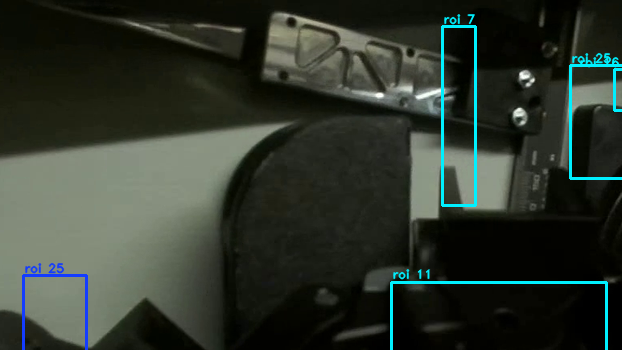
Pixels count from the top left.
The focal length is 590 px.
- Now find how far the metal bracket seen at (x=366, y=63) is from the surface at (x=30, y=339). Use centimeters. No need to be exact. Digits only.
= 11
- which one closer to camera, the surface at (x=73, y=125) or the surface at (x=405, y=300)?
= surface at (x=405, y=300)
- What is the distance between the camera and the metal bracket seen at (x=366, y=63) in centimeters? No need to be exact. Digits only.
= 18
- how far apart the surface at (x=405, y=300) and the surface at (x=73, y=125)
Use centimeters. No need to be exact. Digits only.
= 11
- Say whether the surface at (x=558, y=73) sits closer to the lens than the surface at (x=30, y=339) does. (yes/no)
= no
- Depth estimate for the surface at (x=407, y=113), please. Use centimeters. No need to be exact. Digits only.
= 19
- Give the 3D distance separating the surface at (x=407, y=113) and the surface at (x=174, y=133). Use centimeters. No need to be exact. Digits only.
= 7
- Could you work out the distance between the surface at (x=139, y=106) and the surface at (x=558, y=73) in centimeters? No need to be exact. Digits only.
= 14
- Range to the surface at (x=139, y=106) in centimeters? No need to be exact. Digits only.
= 18
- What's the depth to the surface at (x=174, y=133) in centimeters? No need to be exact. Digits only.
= 18
